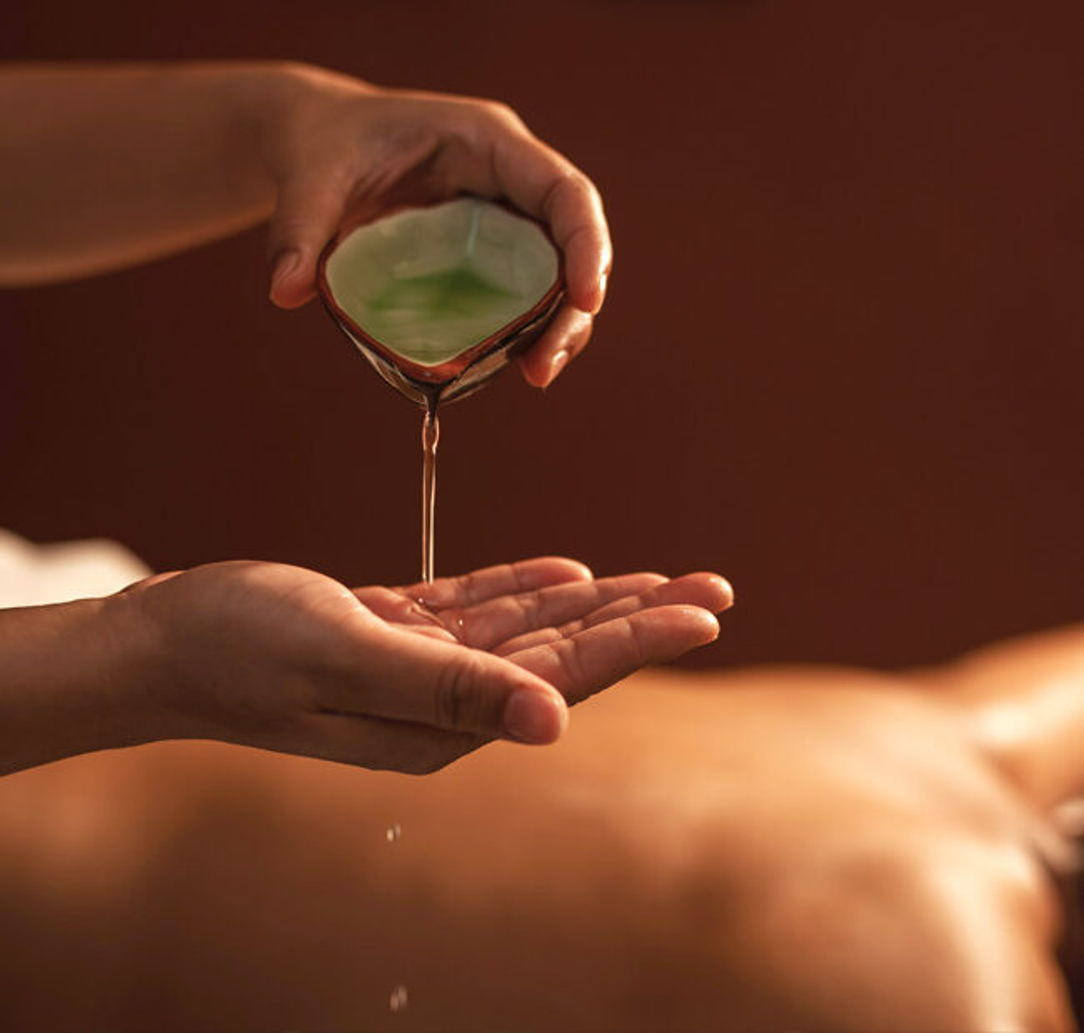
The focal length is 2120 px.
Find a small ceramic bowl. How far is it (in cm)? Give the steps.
Position in the image: (442, 292)
Opposite edges: (327, 307), (562, 277)
Size in the image = √((562 − 327)² + (307 − 277)²) = 237 px
Physical size ≈ 7.1 cm
Depth = focal length × physical size / size in the image = 2120 × 7.1 / 237 = 63.5 cm
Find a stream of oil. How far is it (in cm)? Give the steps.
Position in the image: (429, 486)
Opposite edges: (427, 583), (431, 398)
Size in the image = √((431 − 427)² + (583 − 398)²) = 185 px
Physical size ≈ 5.6 cm
Depth = focal length × physical size / size in the image = 2120 × 5.6 / 185 = 64.2 cm
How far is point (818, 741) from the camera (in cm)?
78.4
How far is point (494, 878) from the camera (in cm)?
68.2
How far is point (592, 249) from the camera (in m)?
0.61
